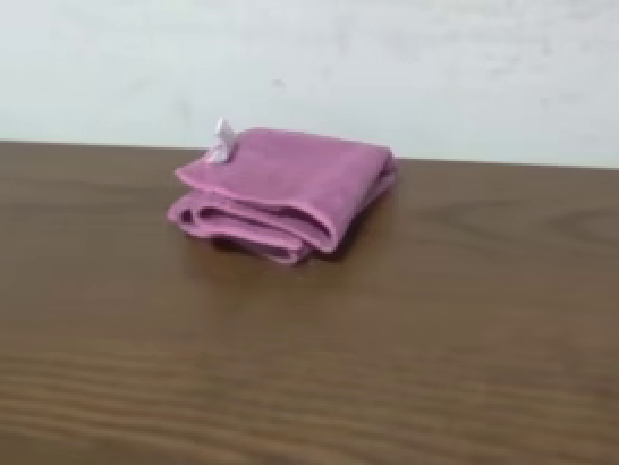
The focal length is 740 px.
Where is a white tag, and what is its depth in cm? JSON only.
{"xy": [221, 153], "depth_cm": 50.1}
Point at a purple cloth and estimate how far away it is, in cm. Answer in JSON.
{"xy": [277, 200], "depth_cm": 45.2}
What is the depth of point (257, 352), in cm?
39.7
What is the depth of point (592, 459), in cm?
32.9
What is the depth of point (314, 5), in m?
0.588
